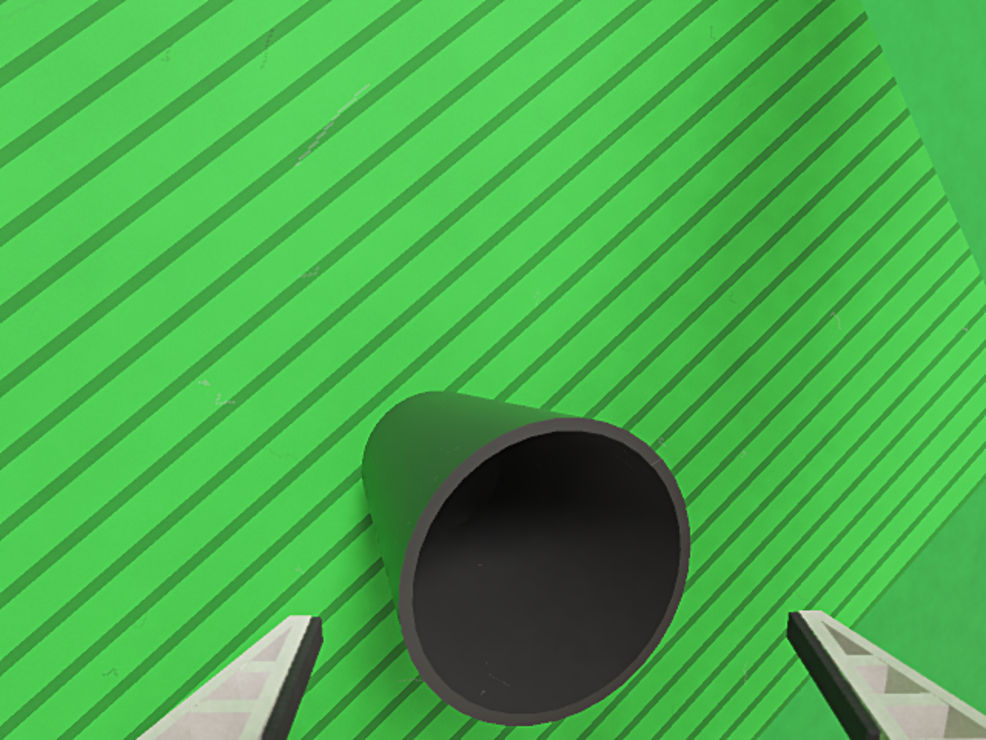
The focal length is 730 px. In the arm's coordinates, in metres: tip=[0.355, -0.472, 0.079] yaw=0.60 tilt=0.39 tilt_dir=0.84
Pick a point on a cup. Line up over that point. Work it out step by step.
Cup: pixel (524, 552)
Spot straight below the gripper: (413, 474)
Gap right in the image: about 0.027 m
Gap up in the image: about -0.019 m
Image right, in the arm's axes = (cos(yaw), sin(yaw)) = (cos(0.60), sin(0.60)) = (0.825, 0.565)
Image up, in the arm's axes = (-sin(yaw), cos(yaw)) = (-0.565, 0.825)
Move = gap right * image right + gap up * image up = 0.027 * (0.825, 0.565) + (-0.019) * (-0.565, 0.825) = (0.033, 0.000) m
Goal = tip + move = (0.355, -0.472) + (0.033, 0.000) = (0.388, -0.472) m
Distance to move = sqrt(0.033^2 + 0.000^2) = 0.033 m
Already lined up (within 0.02 m)? 0.033 >= 0.02, so no
